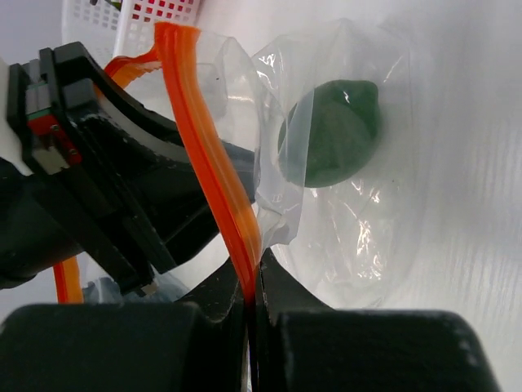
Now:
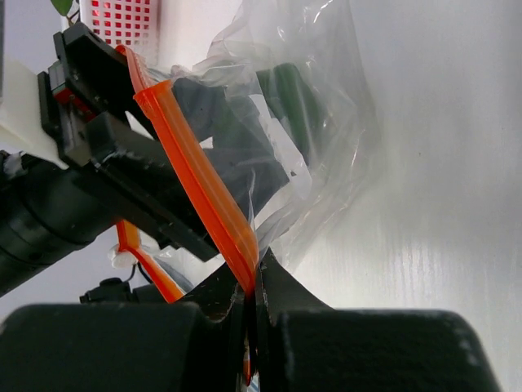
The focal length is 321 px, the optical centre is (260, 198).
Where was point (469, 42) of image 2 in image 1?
out of view
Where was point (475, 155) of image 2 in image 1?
out of view
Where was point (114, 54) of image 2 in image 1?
moved
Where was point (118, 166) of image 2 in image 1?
moved
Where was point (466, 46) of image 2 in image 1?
out of view
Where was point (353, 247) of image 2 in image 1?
hidden
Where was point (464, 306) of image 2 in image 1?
out of view
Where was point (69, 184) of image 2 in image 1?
moved
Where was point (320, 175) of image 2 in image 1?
[429, 245]
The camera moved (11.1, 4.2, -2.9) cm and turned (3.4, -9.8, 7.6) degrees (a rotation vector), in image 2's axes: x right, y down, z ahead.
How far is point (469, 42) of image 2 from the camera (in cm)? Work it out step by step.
In image 1: out of view, so can't triangulate
Estimated depth ≈ 13.7 cm
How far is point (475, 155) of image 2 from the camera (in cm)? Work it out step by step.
In image 1: out of view, so can't triangulate
Estimated depth ≈ 14.1 cm
